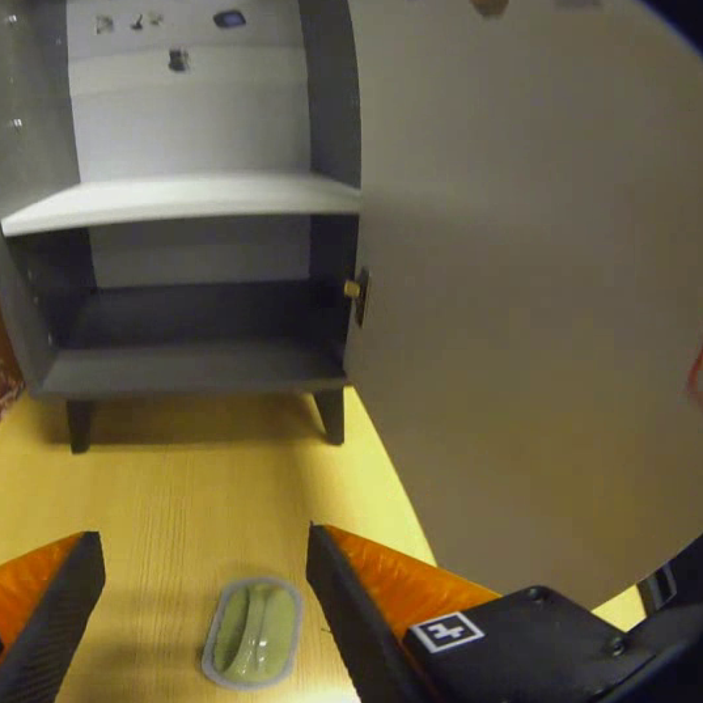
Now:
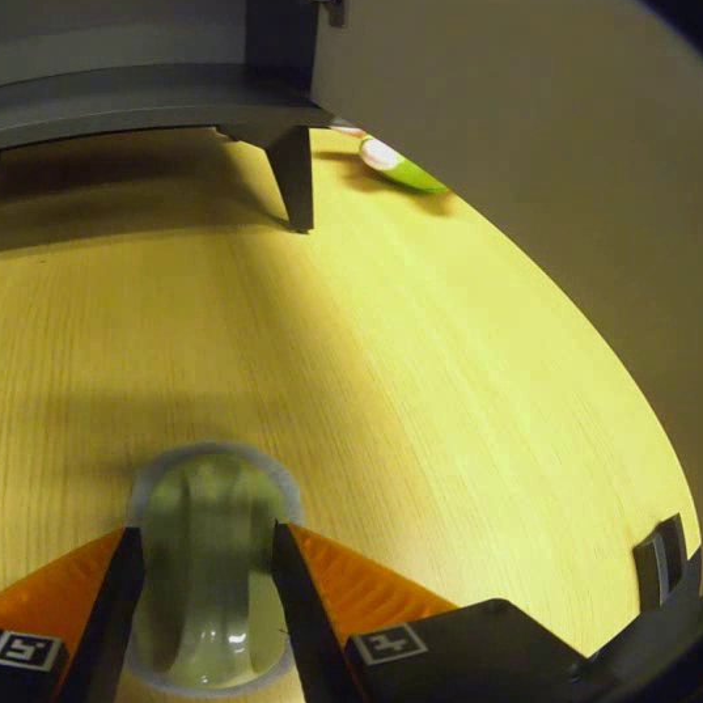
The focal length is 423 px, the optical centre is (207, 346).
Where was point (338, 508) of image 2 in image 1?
hidden
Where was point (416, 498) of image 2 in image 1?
hidden
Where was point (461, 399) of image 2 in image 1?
hidden
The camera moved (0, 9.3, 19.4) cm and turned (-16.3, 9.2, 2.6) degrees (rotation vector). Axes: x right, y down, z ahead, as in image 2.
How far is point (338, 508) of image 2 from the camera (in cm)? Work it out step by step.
In image 1: hidden, so can't triangulate
Depth by eye ≈ 17.8 cm
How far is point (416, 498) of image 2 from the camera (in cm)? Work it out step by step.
In image 1: hidden, so can't triangulate
Depth by eye ≈ 18.0 cm
